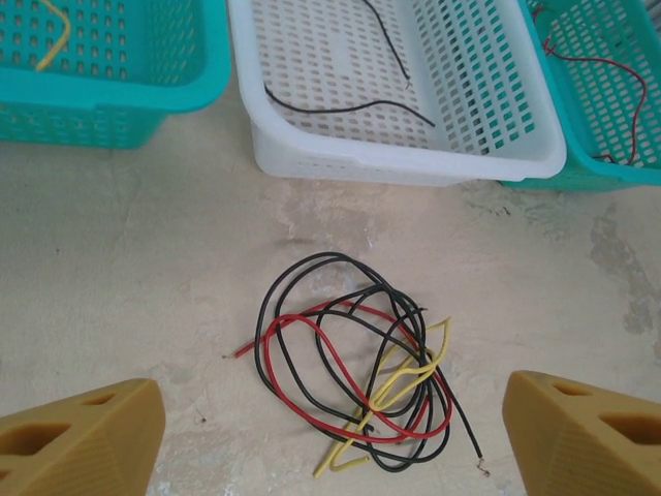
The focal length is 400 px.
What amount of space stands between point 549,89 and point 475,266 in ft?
0.54

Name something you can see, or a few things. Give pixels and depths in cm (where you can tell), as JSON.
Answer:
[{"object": "white basket", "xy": [392, 165], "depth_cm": 24.1}, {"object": "worktop", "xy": [124, 259], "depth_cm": 25.7}, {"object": "tangled cables", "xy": [356, 388]}]

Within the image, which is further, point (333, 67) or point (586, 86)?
point (586, 86)

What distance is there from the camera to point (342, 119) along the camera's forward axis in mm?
363

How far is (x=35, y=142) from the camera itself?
0.820 feet

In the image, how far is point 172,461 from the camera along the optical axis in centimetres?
23.3

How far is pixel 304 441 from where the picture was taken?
268 mm

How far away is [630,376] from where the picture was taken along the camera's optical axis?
43.0 centimetres

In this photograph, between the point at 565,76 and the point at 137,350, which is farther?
the point at 565,76

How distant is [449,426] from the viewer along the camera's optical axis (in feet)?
1.01

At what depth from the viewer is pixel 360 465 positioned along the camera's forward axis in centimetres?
27.9

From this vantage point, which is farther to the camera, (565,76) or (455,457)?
(565,76)

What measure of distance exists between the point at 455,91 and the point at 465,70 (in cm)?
2.0

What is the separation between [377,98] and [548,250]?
249mm

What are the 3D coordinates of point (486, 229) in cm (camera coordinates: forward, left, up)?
(40.7, -16.3, 1.6)

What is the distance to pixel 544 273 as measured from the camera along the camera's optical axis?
16.71 inches

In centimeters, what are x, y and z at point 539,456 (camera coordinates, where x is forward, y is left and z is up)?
(8.0, -4.3, -4.2)

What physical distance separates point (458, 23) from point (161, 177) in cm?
32.3
